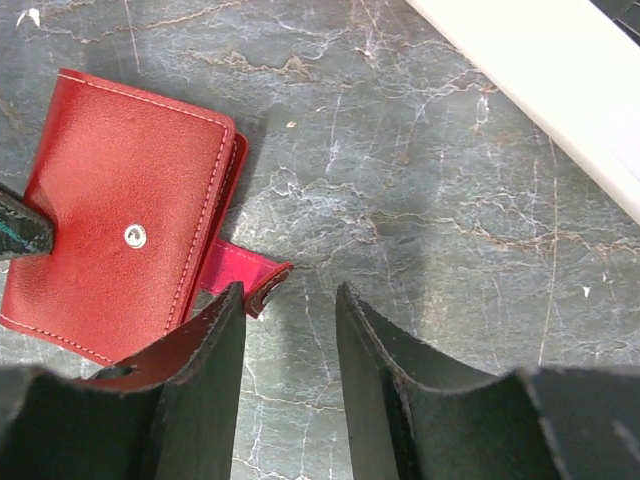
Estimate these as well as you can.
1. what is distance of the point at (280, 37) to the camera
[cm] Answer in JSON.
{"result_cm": 16.4}
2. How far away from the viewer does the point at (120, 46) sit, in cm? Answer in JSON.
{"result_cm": 17.2}
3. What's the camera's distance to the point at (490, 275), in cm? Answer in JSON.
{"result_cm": 15.9}
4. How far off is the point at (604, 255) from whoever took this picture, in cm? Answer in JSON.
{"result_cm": 15.4}
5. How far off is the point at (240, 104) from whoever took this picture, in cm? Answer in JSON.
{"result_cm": 16.7}
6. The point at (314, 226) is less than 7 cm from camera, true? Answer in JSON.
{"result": false}
